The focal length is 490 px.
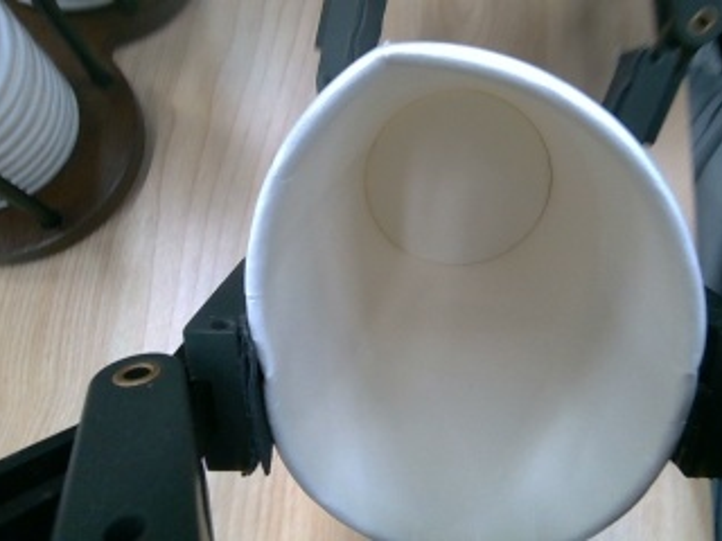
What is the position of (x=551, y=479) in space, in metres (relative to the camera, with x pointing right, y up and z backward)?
(0.032, -0.035, -0.079)

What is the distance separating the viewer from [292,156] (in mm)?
63

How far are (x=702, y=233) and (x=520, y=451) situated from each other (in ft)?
0.68

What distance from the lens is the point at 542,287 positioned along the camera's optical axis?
110 millimetres

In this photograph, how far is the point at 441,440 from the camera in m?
0.09

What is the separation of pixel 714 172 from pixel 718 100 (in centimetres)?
6.0

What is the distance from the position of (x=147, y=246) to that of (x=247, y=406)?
15.9cm

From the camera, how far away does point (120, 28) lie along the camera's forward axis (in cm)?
22.4

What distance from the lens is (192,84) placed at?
0.752 feet

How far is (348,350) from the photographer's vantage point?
9.5 centimetres

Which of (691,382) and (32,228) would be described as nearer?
(691,382)

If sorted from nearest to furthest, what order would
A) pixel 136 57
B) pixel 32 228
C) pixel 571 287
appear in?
1. pixel 571 287
2. pixel 32 228
3. pixel 136 57

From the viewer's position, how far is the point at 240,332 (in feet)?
0.23

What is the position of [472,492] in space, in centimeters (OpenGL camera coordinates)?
(1.9, -3.8, -8.1)

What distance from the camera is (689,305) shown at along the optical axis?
2.47 inches

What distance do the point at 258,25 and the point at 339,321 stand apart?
0.653 feet

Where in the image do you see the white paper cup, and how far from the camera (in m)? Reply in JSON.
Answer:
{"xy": [472, 314], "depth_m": 0.122}

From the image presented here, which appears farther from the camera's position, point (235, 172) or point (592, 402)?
point (235, 172)
